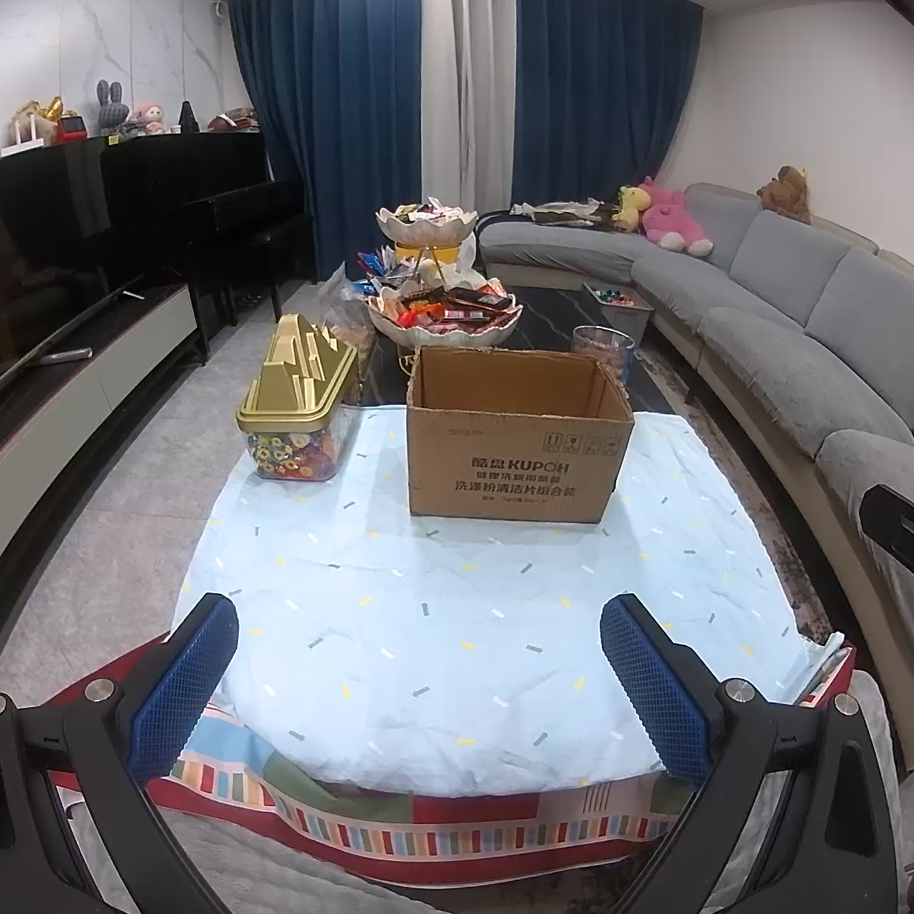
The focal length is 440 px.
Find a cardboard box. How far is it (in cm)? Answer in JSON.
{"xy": [510, 435], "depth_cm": 42.6}
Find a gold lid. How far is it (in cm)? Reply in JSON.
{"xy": [306, 367], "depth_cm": 52.8}
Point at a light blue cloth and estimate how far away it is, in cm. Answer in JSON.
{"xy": [426, 656], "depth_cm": 38.1}
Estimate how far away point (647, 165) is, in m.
2.063
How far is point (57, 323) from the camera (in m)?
1.120
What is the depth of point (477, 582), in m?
0.444
